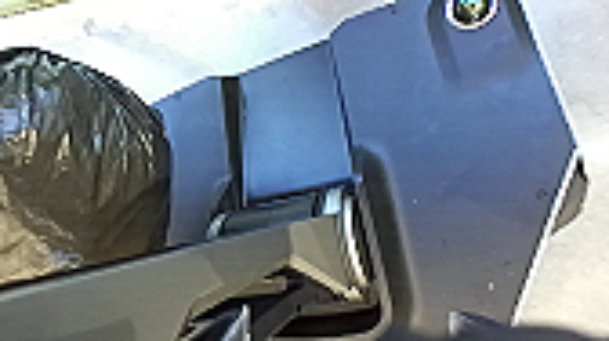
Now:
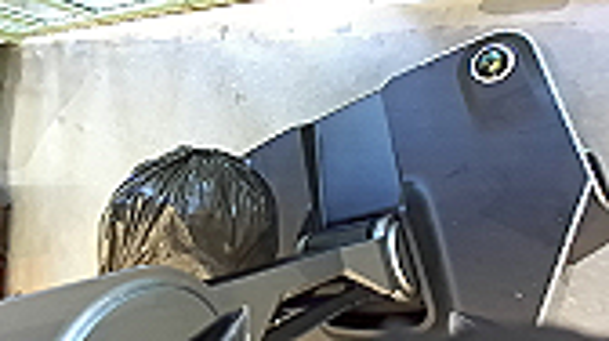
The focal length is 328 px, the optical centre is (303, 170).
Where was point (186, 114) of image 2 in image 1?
hidden
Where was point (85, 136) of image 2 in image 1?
out of view
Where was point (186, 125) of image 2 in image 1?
hidden
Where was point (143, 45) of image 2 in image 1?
out of view
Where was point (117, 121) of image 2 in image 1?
out of view
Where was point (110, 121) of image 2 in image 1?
out of view
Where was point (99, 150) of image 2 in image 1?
out of view
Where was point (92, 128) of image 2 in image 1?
out of view
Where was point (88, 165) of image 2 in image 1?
out of view
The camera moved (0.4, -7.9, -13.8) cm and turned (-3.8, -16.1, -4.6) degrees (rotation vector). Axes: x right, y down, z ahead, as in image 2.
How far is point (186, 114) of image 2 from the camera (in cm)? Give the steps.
Same point in image 1: hidden, so can't triangulate
Depth by eye ≈ 139.3 cm
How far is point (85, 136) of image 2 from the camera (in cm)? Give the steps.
Same point in image 1: out of view, so can't triangulate
Depth by eye ≈ 209.0 cm
